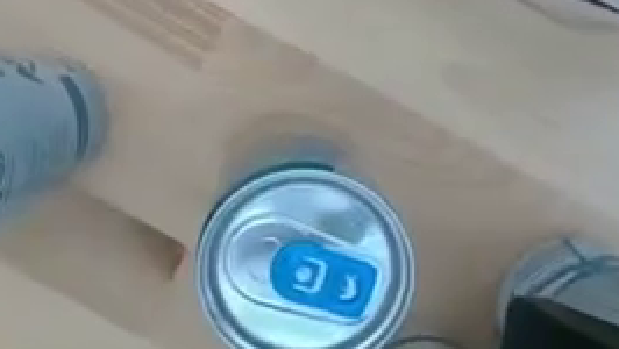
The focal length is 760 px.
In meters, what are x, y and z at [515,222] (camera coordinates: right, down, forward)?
(0.080, 0.019, 0.324)

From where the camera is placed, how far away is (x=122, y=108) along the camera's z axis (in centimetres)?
30.7

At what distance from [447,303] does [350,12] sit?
0.414 ft

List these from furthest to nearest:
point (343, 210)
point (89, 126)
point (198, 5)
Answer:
point (198, 5) > point (89, 126) > point (343, 210)

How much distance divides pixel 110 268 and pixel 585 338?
252mm

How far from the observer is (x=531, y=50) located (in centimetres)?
31.3

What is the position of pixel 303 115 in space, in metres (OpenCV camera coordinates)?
(-0.004, -0.024, 0.312)

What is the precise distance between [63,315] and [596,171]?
22.8 centimetres

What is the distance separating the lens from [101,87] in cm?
30.5

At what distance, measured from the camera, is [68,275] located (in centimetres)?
31.8

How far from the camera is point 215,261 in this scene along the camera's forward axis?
18.7 centimetres

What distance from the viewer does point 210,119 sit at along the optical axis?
0.310 metres

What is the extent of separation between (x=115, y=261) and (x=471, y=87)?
0.533 ft

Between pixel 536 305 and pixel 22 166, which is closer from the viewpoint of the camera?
pixel 536 305

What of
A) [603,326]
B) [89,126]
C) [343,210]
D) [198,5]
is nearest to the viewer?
[603,326]

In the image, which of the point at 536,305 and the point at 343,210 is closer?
the point at 536,305

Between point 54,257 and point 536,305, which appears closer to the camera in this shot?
point 536,305

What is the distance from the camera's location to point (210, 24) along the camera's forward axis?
0.304 metres

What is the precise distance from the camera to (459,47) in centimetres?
31.2

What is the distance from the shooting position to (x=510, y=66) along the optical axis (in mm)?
314

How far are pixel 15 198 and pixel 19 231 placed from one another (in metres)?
0.125

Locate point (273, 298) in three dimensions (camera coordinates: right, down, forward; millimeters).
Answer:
(-9, 31, 187)
